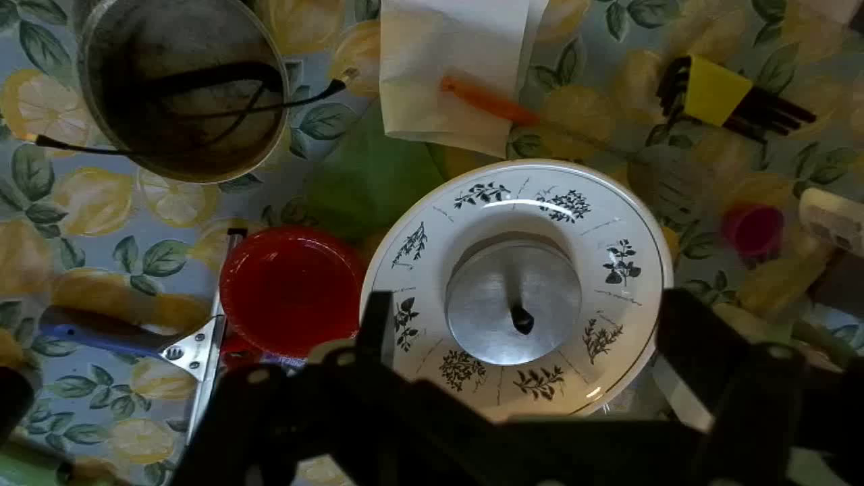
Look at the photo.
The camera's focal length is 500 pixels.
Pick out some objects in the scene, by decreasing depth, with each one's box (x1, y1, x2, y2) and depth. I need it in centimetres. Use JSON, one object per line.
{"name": "red plastic bowl", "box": [219, 226, 364, 358], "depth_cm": 54.4}
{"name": "silver metal lid", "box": [446, 233, 581, 365], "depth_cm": 53.9}
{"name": "white floral plate", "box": [361, 159, 673, 421], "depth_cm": 53.5}
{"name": "green cloth", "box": [306, 101, 444, 240], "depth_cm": 50.0}
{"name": "white paper sheet", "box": [379, 0, 547, 157], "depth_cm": 45.4}
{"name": "black eyeglasses", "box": [22, 62, 359, 157], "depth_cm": 44.6}
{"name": "metal pot", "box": [77, 0, 289, 183], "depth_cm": 43.4}

